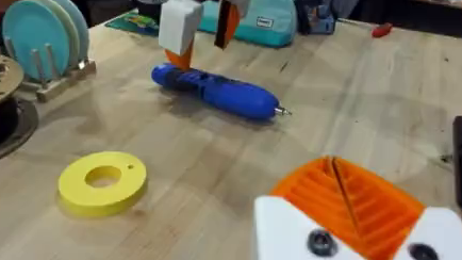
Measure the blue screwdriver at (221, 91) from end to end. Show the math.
Real size: about 21.7 cm
Edges: (153, 69), (290, 114)
Size in pixels = sqrt((290 - 153)^2 + (114 - 69)^2) = 144 px
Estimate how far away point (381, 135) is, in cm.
52.0
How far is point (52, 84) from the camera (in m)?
0.567
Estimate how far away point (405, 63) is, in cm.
72.5
